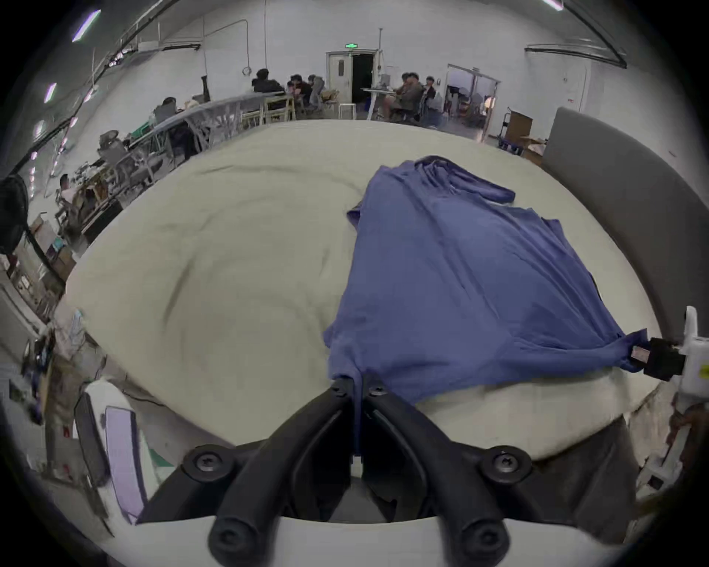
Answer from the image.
<question>So which is further, the surface at (x=513, y=240) or the surface at (x=264, y=118)? Use a full sentence.</question>
<answer>Comparing how far the surface at (x=513, y=240) and the surface at (x=264, y=118) are from the camera, the farther is the surface at (x=264, y=118).</answer>
<question>Depth of the surface at (x=280, y=175) from the viewer? Use a full sentence.</question>
<answer>From the viewpoint of this photo, the surface at (x=280, y=175) is 42.0 cm away.</answer>
<question>Give me the depth of the surface at (x=198, y=385). Use a full sentence.</question>
<answer>The estimated depth of the surface at (x=198, y=385) from the camera is 15.0 cm.</answer>
